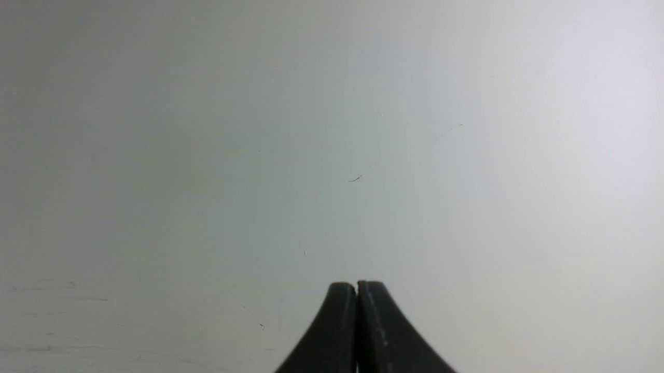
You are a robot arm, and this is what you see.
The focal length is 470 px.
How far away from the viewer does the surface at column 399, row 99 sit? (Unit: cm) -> 41.0 cm
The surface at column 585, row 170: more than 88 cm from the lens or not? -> no
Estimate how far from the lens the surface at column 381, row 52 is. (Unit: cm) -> 41.2 cm
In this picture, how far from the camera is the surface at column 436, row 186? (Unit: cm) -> 40.5 cm
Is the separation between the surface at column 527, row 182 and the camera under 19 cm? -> no
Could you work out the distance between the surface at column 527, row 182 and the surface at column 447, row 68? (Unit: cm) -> 12.2 cm
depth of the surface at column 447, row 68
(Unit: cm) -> 41.5 cm
